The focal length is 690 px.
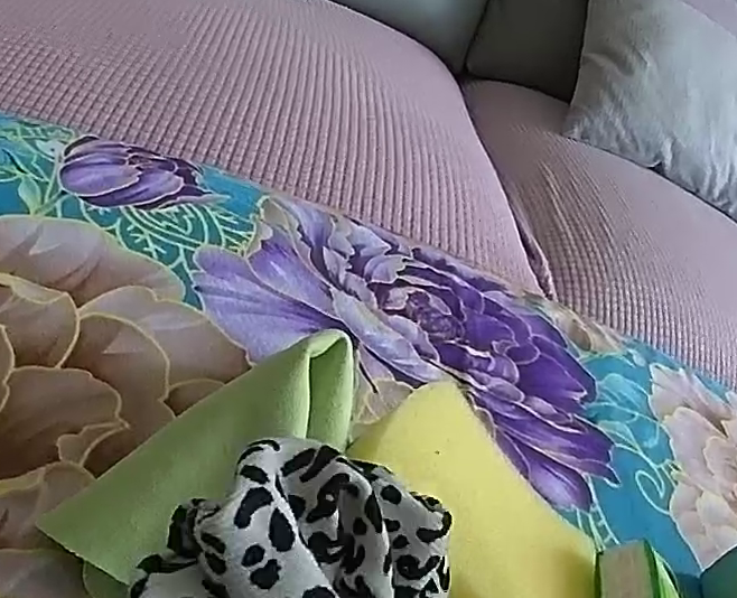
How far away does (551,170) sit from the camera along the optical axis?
25.57 inches

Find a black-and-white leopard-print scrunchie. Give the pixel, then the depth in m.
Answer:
(298, 568), 0.101 m

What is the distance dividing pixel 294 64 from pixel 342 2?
14.57 inches

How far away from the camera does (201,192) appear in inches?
13.09

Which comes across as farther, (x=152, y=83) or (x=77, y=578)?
(x=152, y=83)

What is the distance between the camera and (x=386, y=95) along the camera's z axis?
551 millimetres

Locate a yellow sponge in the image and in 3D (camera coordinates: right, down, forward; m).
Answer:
(498, 556), at (0.038, 0.069, 0.180)

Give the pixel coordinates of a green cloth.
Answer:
(229, 444)

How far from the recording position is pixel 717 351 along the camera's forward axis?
0.498 metres

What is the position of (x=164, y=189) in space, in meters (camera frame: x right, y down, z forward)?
(-0.095, -0.055, 0.319)

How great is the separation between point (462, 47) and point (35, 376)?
2.712ft

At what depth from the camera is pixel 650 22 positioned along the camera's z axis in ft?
2.446

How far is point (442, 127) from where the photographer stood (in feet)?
1.882

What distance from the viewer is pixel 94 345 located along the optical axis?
0.229m

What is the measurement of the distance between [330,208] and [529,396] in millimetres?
151

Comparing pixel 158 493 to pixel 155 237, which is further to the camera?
pixel 155 237

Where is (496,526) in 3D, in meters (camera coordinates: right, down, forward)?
(0.038, 0.063, 0.186)

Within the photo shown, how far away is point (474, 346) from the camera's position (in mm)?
323

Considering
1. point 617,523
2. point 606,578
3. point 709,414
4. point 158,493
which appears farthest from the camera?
point 709,414

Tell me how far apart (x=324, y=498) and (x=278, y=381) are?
5.4 cm
